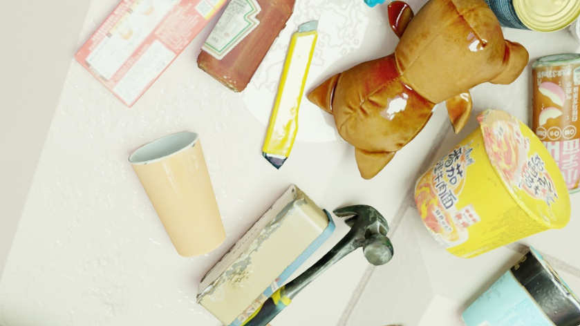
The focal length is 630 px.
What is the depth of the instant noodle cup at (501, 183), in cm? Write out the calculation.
Edge pixels: (442, 246), (544, 144)
True size across the view: about 15.4 cm
Apparent size = sqrt((544 - 442)^2 + (246 - 144)^2) = 144 px
Depth = focal length * true size / apparent size = 630 * 15.4 / 144 = 67.4 cm
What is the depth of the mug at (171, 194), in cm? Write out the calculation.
Edge pixels: (160, 138), (199, 255)
True size across the view: about 13.6 cm
Apparent size = sqrt((199 - 160)^2 + (255 - 138)^2) = 123 px
Depth = focal length * true size / apparent size = 630 * 13.6 / 123 = 69.7 cm
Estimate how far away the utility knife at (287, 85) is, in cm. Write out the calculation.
Edge pixels: (309, 21), (274, 166)
True size across the view: about 16.3 cm
Apparent size = sqrt((309 - 274)^2 + (166 - 21)^2) = 149 px
Depth = focal length * true size / apparent size = 630 * 16.3 / 149 = 68.9 cm
